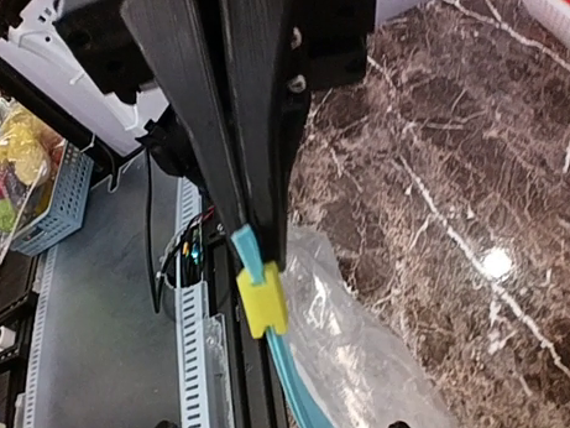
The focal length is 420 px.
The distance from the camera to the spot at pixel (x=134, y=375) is 477 millimeters.
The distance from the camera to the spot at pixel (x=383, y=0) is 580 millimeters.
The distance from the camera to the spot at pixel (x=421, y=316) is 343 millimeters.
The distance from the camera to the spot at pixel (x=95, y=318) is 574 millimeters.
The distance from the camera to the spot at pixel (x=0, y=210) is 703 millimeters.
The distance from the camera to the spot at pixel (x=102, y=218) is 708 millimeters.
